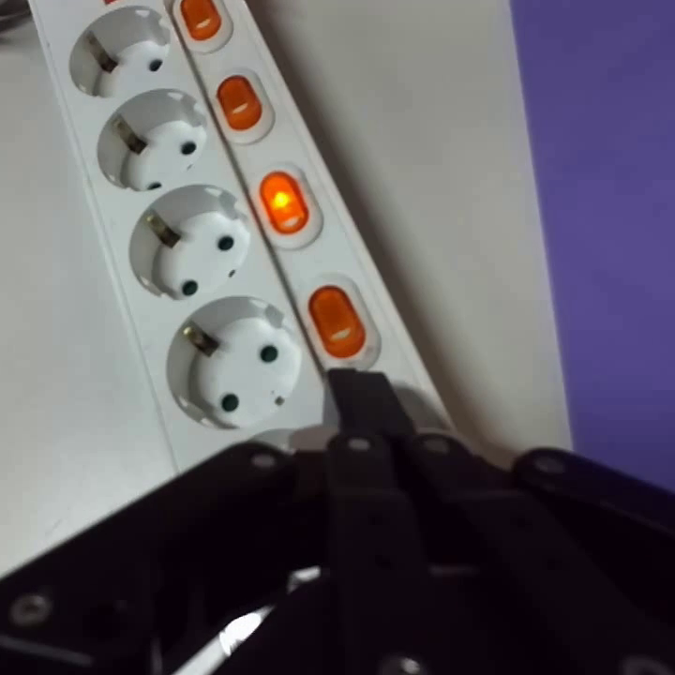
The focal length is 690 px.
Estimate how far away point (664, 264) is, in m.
0.202
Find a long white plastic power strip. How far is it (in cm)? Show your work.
Position in the image: (263, 279)
Opposite edges: (104, 252), (333, 182)
Size in the image = sqrt((333 - 104)^2 + (252 - 182)^2) = 239 px
Real size ≈ 6.9 cm
Distance = focal length * real size / size in the image = 690 * 6.9 / 239 = 19.9 cm
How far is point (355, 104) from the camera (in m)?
0.251
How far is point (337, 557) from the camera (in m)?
0.090
